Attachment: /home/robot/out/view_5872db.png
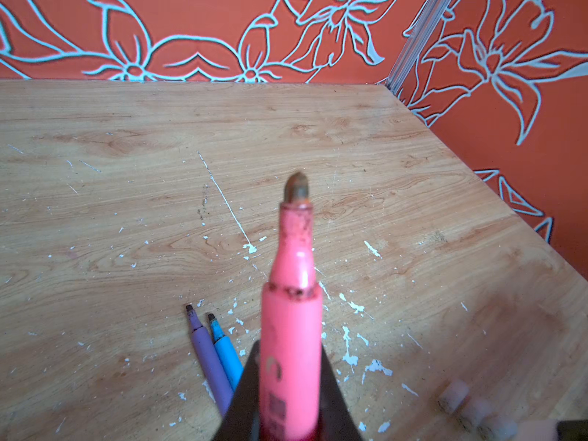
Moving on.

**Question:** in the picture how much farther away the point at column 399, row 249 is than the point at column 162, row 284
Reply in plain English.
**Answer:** The point at column 399, row 249 sits deeper in the scene than the point at column 162, row 284, by 121 millimetres.

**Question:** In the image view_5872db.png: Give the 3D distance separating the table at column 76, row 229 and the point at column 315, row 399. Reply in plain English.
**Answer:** The straight-line distance between the table at column 76, row 229 and the point at column 315, row 399 is 317 millimetres.

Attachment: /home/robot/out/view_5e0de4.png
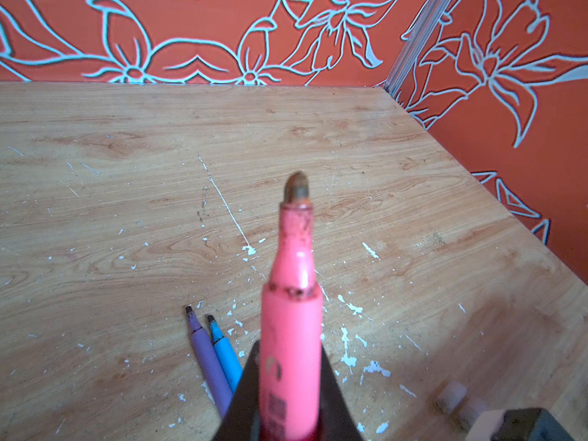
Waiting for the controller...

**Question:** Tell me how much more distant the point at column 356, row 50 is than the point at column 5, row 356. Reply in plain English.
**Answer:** How much farther the point at column 356, row 50 is than the point at column 5, row 356 from the camera: 438 millimetres.

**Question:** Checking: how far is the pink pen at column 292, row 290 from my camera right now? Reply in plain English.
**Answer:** The pink pen at column 292, row 290 sits 56 millimetres from the camera.

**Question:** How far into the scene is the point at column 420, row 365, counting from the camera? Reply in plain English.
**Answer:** By my estimate, the point at column 420, row 365 is 292 millimetres from the camera.

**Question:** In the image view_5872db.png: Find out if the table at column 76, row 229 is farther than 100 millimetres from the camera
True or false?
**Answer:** True

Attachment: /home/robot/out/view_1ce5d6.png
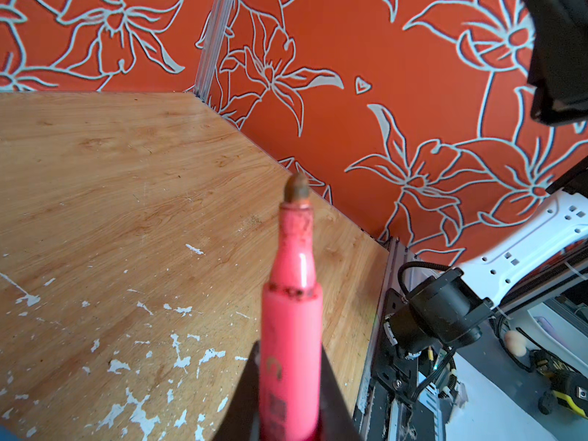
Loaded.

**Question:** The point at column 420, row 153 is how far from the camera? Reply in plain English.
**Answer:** The estimated depth of the point at column 420, row 153 from the camera is 606 millimetres.

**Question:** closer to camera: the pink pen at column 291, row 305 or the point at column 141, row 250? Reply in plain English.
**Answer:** Of the pink pen at column 291, row 305 and the point at column 141, row 250, the one in front from the camera's view is the pink pen at column 291, row 305.

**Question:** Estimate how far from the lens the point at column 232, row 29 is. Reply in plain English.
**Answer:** The estimated depth of the point at column 232, row 29 from the camera is 679 millimetres.

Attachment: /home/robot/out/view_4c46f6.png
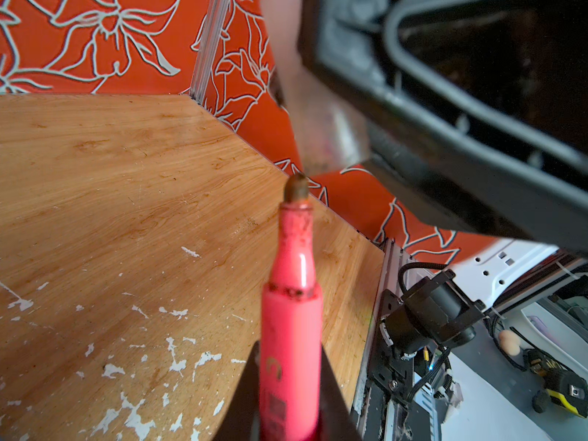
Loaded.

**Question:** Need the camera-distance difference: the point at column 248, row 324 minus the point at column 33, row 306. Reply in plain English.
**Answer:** The point at column 248, row 324 is farther from the camera than the point at column 33, row 306 by 99 millimetres.

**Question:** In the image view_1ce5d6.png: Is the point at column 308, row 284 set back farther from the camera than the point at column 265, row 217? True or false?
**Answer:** False

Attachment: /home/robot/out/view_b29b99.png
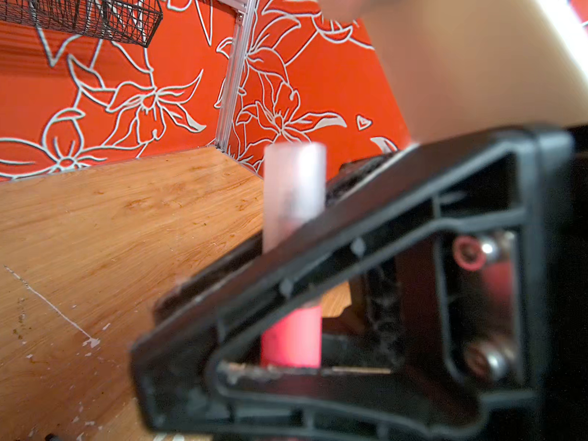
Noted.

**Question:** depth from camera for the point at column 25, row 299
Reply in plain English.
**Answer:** From the viewpoint of this photo, the point at column 25, row 299 is 303 millimetres away.

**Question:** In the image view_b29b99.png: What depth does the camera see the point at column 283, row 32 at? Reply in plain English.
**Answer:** The point at column 283, row 32 appears at a camera distance of 670 millimetres.

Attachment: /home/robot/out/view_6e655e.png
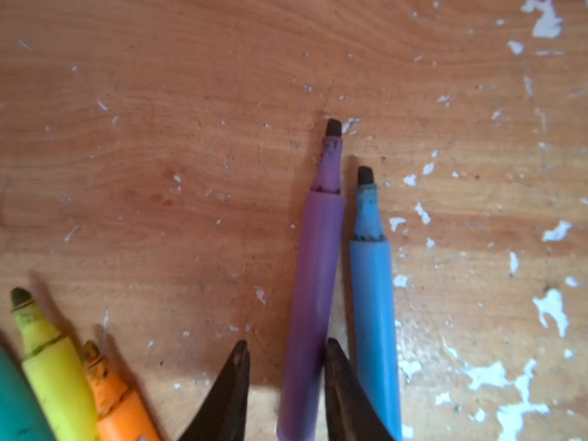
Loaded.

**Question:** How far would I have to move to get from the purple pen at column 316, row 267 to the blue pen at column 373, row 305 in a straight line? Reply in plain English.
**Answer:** The real-world distance between the purple pen at column 316, row 267 and the blue pen at column 373, row 305 is approximately 25 millimetres.

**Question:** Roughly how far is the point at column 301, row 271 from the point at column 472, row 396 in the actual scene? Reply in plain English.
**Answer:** As the crow flies, the point at column 301, row 271 to the point at column 472, row 396 is 90 millimetres.

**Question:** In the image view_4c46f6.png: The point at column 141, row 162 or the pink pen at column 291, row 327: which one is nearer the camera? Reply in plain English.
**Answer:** In the comparison between the point at column 141, row 162 and the pink pen at column 291, row 327, the closer to the camera is the pink pen at column 291, row 327.

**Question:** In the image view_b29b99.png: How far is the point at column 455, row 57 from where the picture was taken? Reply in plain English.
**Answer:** The point at column 455, row 57 sits 65 millimetres from the camera.

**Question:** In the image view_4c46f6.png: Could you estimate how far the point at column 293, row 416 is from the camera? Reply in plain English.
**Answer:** The camera depth at the point at column 293, row 416 is 57 millimetres.

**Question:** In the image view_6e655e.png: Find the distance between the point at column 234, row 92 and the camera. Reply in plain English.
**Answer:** From the lens, the point at column 234, row 92 is about 98 millimetres away.

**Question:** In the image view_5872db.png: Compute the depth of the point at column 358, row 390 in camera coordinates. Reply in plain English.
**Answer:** The z-distance from the camera to the point at column 358, row 390 is 256 millimetres.

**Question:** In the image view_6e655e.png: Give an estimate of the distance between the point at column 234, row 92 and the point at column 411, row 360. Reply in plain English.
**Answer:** A string stretched from the point at column 234, row 92 to the point at column 411, row 360 would measure 128 millimetres.

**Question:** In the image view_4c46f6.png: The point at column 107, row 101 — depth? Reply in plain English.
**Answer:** From the lens, the point at column 107, row 101 is about 506 millimetres away.

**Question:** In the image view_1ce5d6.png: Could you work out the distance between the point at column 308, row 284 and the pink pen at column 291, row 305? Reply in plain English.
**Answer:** The distance separating the point at column 308, row 284 and the pink pen at column 291, row 305 is roughly 6 millimetres.

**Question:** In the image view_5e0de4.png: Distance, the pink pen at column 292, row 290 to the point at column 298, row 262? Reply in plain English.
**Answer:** Straight-line distance, the pink pen at column 292, row 290 to the point at column 298, row 262: 6 millimetres.

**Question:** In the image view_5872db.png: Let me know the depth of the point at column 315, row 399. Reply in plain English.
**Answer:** The point at column 315, row 399 sits 61 millimetres from the camera.

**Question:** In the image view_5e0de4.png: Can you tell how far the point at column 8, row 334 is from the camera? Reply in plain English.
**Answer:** The camera is separated from the point at column 8, row 334 by 201 millimetres.

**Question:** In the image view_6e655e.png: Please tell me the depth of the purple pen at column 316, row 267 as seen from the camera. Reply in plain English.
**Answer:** The z-distance from the camera to the purple pen at column 316, row 267 is 93 millimetres.

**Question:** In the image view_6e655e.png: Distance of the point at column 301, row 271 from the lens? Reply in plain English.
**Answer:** The point at column 301, row 271 is at a depth of 96 millimetres.

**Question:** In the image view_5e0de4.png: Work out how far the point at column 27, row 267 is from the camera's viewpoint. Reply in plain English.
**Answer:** The point at column 27, row 267 is at a depth of 230 millimetres.

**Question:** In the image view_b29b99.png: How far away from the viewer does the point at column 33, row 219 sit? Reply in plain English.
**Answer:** Looking through the camera, the point at column 33, row 219 is about 387 millimetres away.

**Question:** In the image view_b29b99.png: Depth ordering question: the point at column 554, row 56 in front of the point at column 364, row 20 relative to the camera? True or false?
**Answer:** True

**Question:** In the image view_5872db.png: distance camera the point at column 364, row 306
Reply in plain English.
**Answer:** Along the camera's viewing axis, the point at column 364, row 306 is 310 millimetres out.

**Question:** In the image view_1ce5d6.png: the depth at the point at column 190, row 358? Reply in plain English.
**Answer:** The z-distance from the camera to the point at column 190, row 358 is 270 millimetres.

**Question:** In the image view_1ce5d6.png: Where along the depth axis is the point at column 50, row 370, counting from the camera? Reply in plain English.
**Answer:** The point at column 50, row 370 sits 211 millimetres from the camera.

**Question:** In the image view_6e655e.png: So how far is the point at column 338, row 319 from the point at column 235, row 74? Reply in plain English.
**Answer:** The distance of the point at column 338, row 319 from the point at column 235, row 74 is about 104 millimetres.

